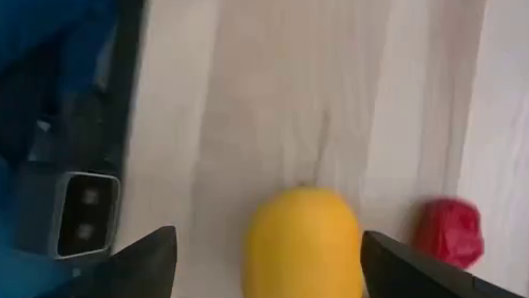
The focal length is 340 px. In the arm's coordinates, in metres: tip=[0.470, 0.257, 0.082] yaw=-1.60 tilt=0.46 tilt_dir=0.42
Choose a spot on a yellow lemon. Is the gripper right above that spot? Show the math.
Yellow lemon: at (301, 287)
Where the gripper would land: (285, 231)
Gap right in the image ~ 0.007 m
Gap up in the image ~ -0.024 m
Image right, in the arm's axes = (cos(yaw), sin(yaw)) = (cos(-1.60), sin(-1.60)) = (-0.029, -1.000)
Image up, in the arm's axes = (-sin(yaw), cos(yaw)) = (1.000, -0.029)
Move = gap right * image right + gap up * image up = 0.007 * (-0.029, -1.000) + (-0.024) * (1.000, -0.029) = (-0.024, -0.006) m
Target = tip + move = (0.470, 0.257) + (-0.024, -0.006) = (0.446, 0.251) m
Distance to move = sqrt((-0.024)**2 + (-0.006)**2) = 0.025 m
Lined up (within 0.02 m)? 0.025 >= 0.02, so no
